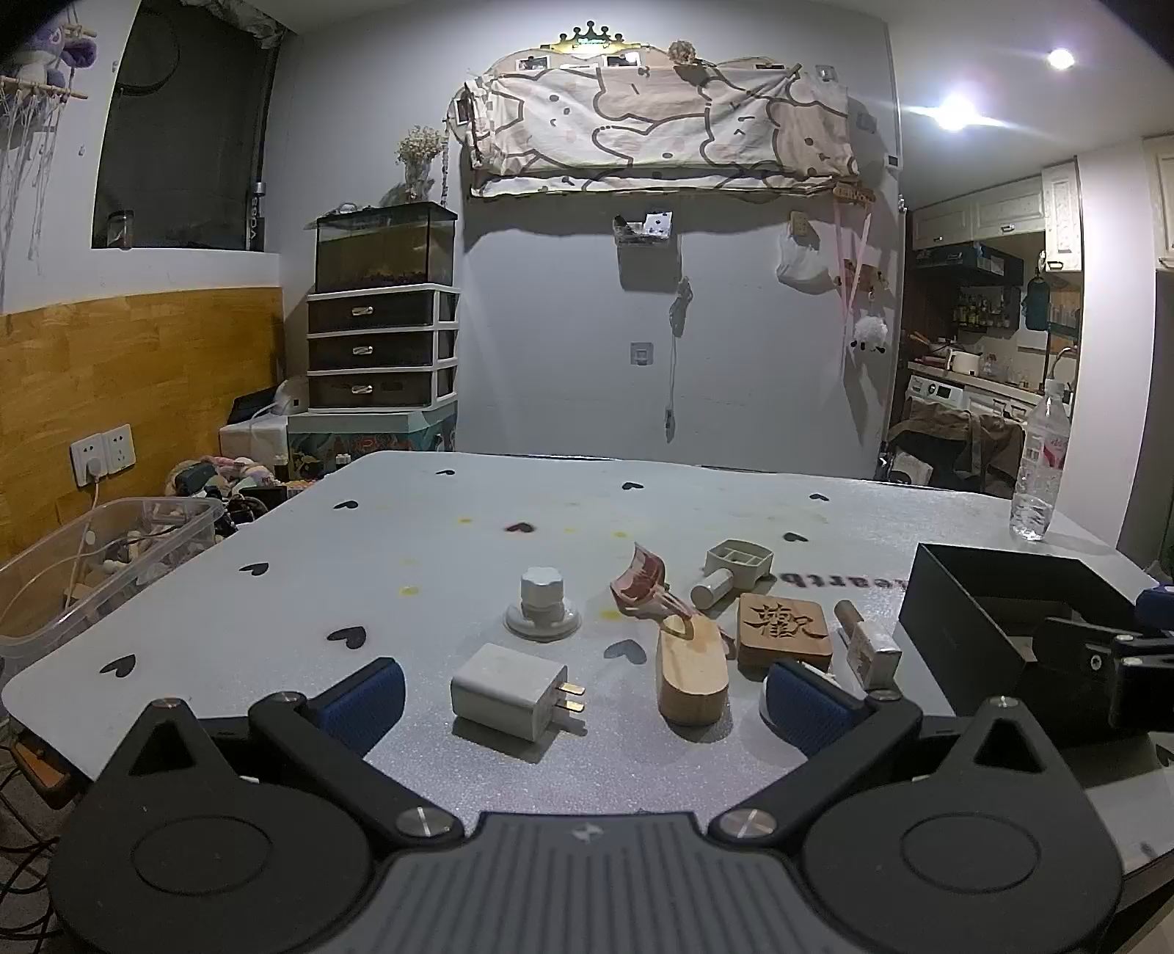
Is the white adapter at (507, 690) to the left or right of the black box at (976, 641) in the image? Left
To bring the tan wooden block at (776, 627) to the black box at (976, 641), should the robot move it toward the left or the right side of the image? Right
